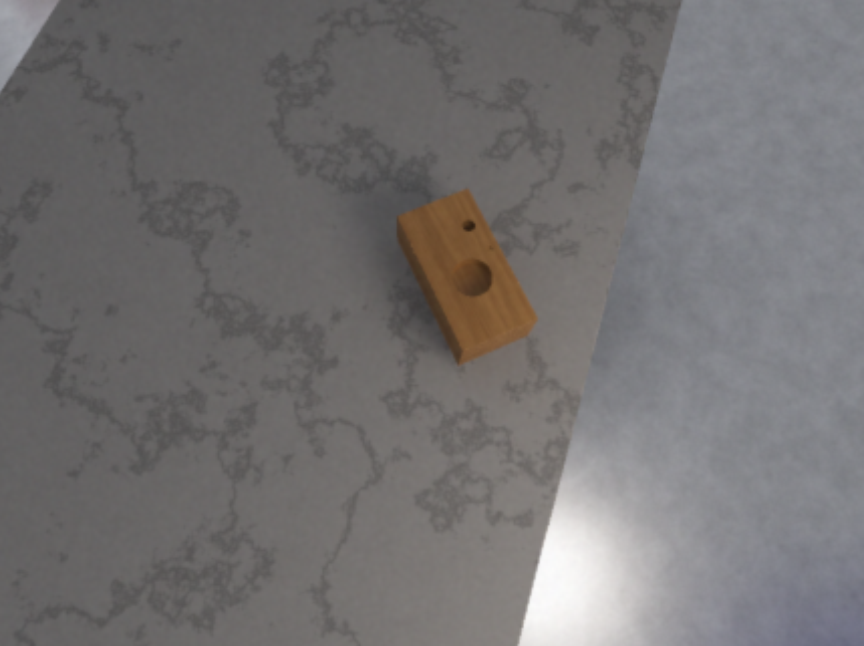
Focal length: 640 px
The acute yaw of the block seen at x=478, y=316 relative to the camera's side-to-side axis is 65°.
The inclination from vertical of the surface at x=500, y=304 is 90°.
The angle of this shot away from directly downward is 18°.
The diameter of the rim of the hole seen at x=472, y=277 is 0.041 m.
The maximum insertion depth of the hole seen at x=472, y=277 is 0.015 m.
